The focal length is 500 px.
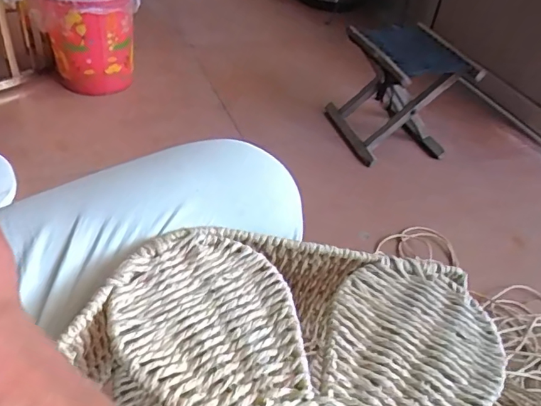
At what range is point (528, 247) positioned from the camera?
1100 millimetres

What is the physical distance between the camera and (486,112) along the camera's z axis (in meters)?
1.389

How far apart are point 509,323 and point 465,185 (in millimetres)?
453

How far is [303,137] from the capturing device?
1.349m

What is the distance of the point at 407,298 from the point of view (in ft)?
1.122

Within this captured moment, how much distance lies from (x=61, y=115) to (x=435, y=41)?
970 millimetres

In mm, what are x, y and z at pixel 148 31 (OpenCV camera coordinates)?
(-412, -579, 1674)

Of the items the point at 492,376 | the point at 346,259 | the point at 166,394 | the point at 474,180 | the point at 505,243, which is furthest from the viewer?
the point at 474,180

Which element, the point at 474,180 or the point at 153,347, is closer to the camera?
the point at 153,347

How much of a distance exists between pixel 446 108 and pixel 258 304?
4.004 ft

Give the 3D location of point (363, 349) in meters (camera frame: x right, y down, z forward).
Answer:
(0.057, 0.091, 0.308)

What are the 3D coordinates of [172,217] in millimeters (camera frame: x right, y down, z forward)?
(-67, 10, 339)

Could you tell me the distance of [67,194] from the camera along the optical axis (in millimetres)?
352

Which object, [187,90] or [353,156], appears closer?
[353,156]

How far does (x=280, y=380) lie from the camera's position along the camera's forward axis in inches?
11.07

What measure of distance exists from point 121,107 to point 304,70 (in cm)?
58.1

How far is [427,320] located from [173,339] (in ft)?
0.547

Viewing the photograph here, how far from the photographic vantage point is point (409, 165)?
1280 mm

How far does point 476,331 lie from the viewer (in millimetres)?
329

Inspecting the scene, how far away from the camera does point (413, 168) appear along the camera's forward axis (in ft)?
4.187

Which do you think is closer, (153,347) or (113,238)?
(153,347)

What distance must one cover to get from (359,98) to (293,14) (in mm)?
762

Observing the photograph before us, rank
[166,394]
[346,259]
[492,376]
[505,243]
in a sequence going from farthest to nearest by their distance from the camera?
[505,243]
[346,259]
[492,376]
[166,394]
